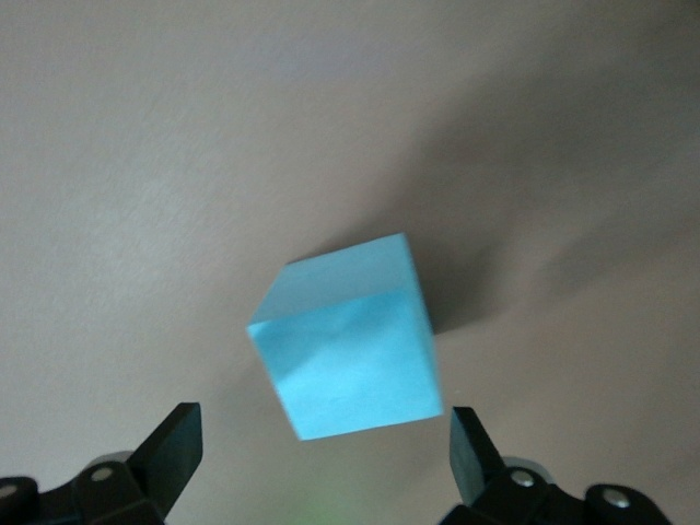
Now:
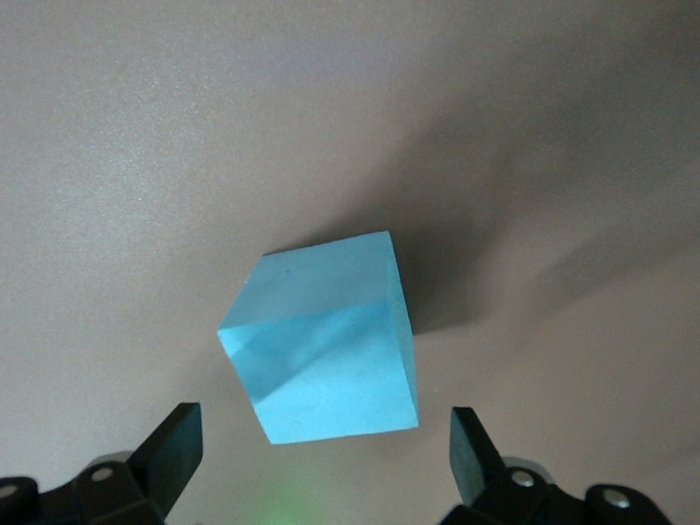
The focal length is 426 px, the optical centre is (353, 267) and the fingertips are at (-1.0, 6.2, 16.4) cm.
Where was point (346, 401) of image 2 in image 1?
[368, 392]
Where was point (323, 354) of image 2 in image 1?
[345, 346]
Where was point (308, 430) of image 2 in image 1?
[335, 423]
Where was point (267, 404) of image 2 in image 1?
[294, 398]
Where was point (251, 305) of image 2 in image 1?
[276, 304]
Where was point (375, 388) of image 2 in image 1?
[396, 377]
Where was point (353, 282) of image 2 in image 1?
[371, 277]
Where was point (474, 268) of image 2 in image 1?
[485, 264]
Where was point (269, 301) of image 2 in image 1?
[293, 299]
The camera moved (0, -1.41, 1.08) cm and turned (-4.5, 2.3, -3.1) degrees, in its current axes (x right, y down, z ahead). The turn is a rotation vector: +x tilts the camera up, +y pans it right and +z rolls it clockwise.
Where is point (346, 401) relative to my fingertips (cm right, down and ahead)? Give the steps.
In image 1: (368, 392)
Lens distortion: small
Corrected for the turn = (368, 392) rotated by (4.5, -2.3, 3.1) degrees = (345, 357)
Parallax in y = 357 − 401 = -44 px
Pixels from centre = 357 − 267 = 90 px
Depth = (focal length × move down − pixels from centre × move ahead) ÷ parallax = (426 × (-1.41) − 90 × 1.08) ÷ (-44) = (-600.66 − 97.2) ÷ (-44) = -697.86 ÷ (-44) = 15.9 cm
Right of the camera = (x − centre x) × depth ÷ focal length = (346 − 353) × 15.9 ÷ 426 = -0.3 cm
Down from the camera = (y − centre y) × depth ÷ focal length = (401 − 267) × 15.9 ÷ 426 = 5.0 cm
From the fingertips = (right, down, depth) − fingertips = (-0.3, 5.0, 15.9) − (-1.0, 6.2, 16.4) = (0.7, -1.2, -0.5) cm
Between the fingers? maybe
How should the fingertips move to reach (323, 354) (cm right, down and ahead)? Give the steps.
In image 1: (345, 346)
Lens distortion: small
Corrected for the turn = (345, 346) rotated by (4.5, -2.3, 3.1) degrees = (325, 311)
Parallax in y = 311 − 354 = -43 px
Pixels from centre = 311 − 267 = 44 px
Depth = (focal length × move down − pixels from centre × move ahead) ÷ parallax = (426 × (-1.41) − 44 × 1.08) ÷ (-43) = (-600.66 − 47.52) ÷ (-43) = -648.18 ÷ (-43) = 15.1 cm
Right of the camera = (x − centre x) × depth ÷ focal length = (323 − 353) × 15.1 ÷ 426 = -1.1 cm
Down from the camera = (y − centre y) × depth ÷ focal length = (354 − 267) × 15.1 ÷ 426 = 3.1 cm
From the fingertips = (right, down, depth) − fingertips = (-1.1, 3.1, 15.1) − (-1.0, 6.2, 16.4) = (-0.1, -3.1, -1.3) cm
Between the fingers? no
